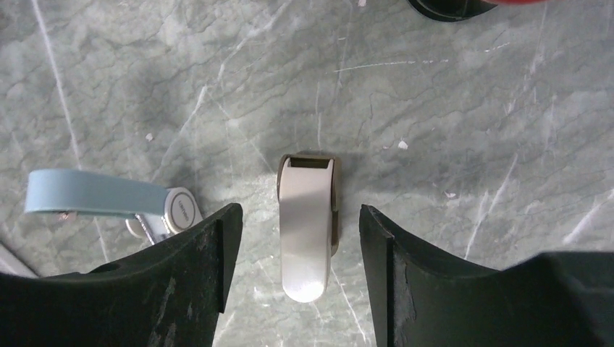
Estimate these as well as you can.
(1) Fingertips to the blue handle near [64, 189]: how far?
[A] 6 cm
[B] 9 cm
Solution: [B] 9 cm
